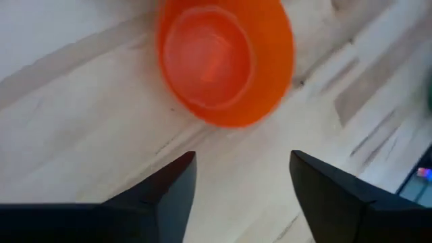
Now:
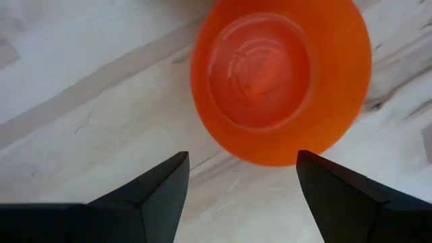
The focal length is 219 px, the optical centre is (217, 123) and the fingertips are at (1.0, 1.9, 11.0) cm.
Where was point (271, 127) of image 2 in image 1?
[226, 104]
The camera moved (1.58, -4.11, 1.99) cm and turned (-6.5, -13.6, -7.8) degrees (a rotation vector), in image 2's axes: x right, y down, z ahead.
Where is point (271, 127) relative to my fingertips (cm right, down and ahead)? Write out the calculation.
In image 1: (226, 104)
Lens distortion: small
Corrected for the turn = (226, 104) rotated by (6.5, 13.6, 7.8) degrees = (285, 82)
Parallax in y = 82 - 127 = -45 px
Pixels from centre = 82 - 123 = -41 px
Depth = (focal length × move down - pixels from centre × move ahead) / parallax = (219 × (-4.11) - (-41) × 1.99) / (-45) = (-900.09 - (-81.59)) / (-45) = -818.5 / (-45) = 18.2 cm
Right of the camera = (x - centre x) × depth / focal length = (271 - 217) × 18.2 / 219 = 4.5 cm
Down from the camera = (y - centre y) × depth / focal length = (127 - 123) × 18.2 / 219 = 0.3 cm
From the fingertips = (right, down, depth) - fingertips = (4.5, 0.3, 18.2) - (1.0, 1.9, 11.0) = (3.5, -1.6, 7.2) cm
Between the fingers? no
